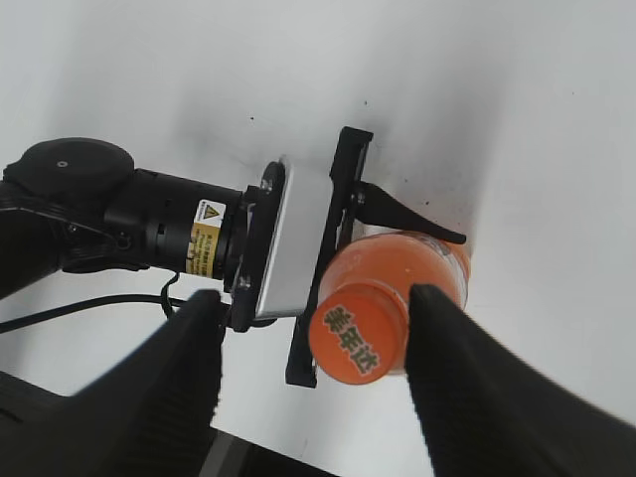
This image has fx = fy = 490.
Q1. I'm wondering how far the point at (591, 88) is from the spot near (358, 336). In cm, please. Format: JSON
A1. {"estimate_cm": 30.5}

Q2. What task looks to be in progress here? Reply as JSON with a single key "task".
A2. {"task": "a robot gripper is grasping or handling an orange object on a white surface"}

Q3. Need the farther of the point at (226, 65) and the spot near (358, 336) from the camera. Format: JSON
A3. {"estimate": "point at (226, 65)"}

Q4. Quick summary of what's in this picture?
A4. A black robot arm with a gripper is at an orange, rounded object with a printed label on its end, over a plain white surface, with dark blurry fingers at the bottom edge of the view.

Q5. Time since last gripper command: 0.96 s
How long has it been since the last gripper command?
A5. It has been 0.96 s since the last gripper command.

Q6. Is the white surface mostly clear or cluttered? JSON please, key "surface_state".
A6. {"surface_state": "mostly clear"}

